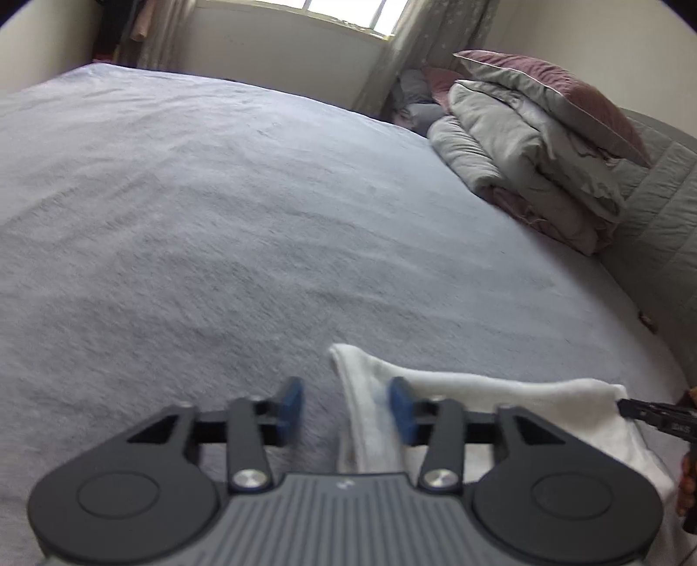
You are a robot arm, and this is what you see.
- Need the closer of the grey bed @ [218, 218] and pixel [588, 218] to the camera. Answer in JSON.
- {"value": "grey bed @ [218, 218]"}
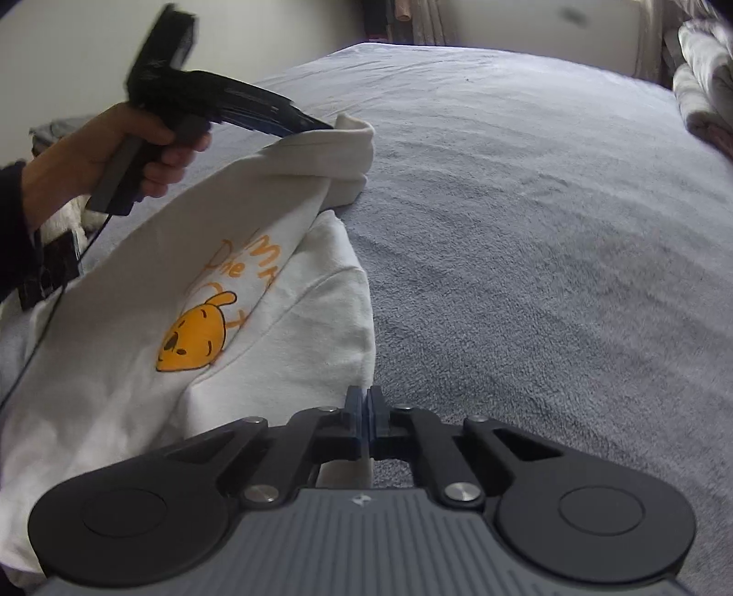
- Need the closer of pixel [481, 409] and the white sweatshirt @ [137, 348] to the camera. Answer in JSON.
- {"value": "pixel [481, 409]"}
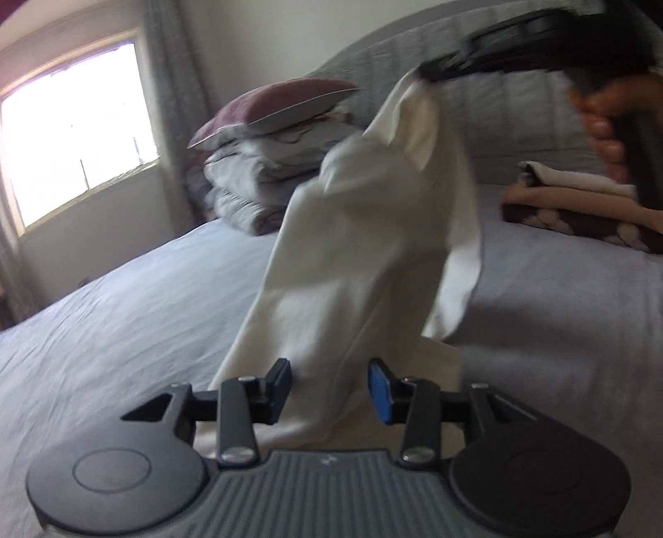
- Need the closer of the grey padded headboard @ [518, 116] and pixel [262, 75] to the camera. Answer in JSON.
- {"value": "grey padded headboard @ [518, 116]"}
